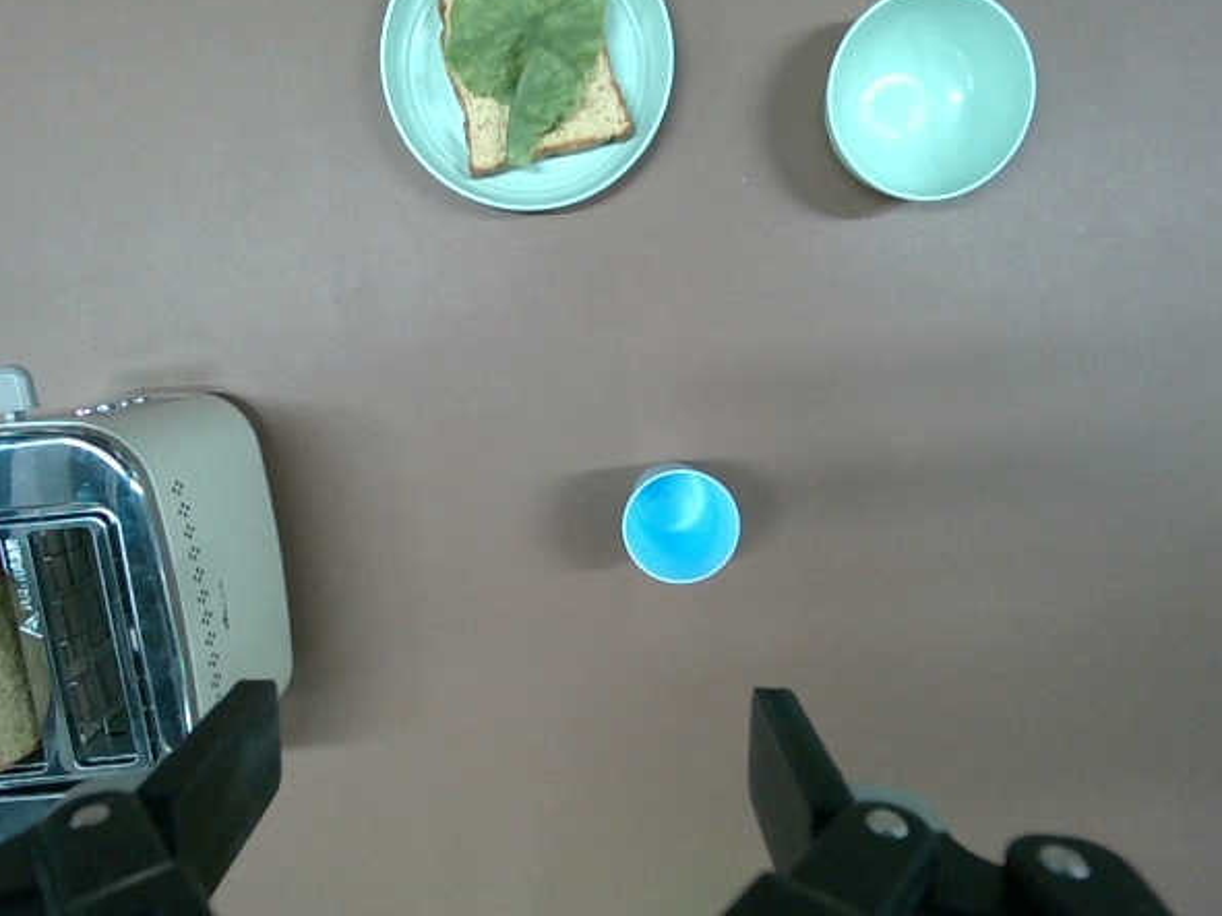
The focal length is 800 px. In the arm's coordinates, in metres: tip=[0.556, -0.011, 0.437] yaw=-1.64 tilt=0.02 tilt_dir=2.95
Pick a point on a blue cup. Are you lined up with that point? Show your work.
Blue cup: at (681, 517)
Spot straight below the gripper: (555, 447)
Offset right in the picture ≈ 0.094 m
Offset up in the picture ≈ -0.054 m
Picture right, in the arm's axes = (cos(yaw), sin(yaw)) = (cos(-1.64), sin(-1.64)) = (-0.069, -0.998)
Picture up, in the arm's axes = (-sin(yaw), cos(yaw)) = (0.998, -0.069)
Move = offset right × picture right + offset up × picture up = 0.094 × (-0.069, -0.998) + (-0.054) × (0.998, -0.069) = (-0.060, -0.090) m
Target = tip + move = (0.556, -0.011) + (-0.060, -0.090) = (0.496, -0.101) m
Distance to move = √((-0.060)² + (-0.090)²) = 0.108 m
Lined up (within 0.02 m)? 0.108 ≥ 0.02, so no
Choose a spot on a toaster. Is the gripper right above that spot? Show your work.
Toaster: at (127, 517)
Spot straight below the gripper: (555, 447)
Offset right in the picture ≈ -0.230 m
Offset up in the picture ≈ -0.010 m
Picture right, in the arm's axes = (cos(yaw), sin(yaw)) = (cos(-1.64), sin(-1.64)) = (-0.069, -0.998)
Picture up, in the arm's axes = (-sin(yaw), cos(yaw)) = (0.998, -0.069)
Move = offset right × picture right + offset up × picture up = -0.230 × (-0.069, -0.998) + (-0.010) × (0.998, -0.069) = (0.006, 0.230) m
Target = tip + move = (0.556, -0.011) + (0.006, 0.230) = (0.562, 0.219) m
Distance to move = √(0.006² + 0.230²) = 0.230 m
Lined up (within 0.02 m)? 0.230 ≥ 0.02, so no
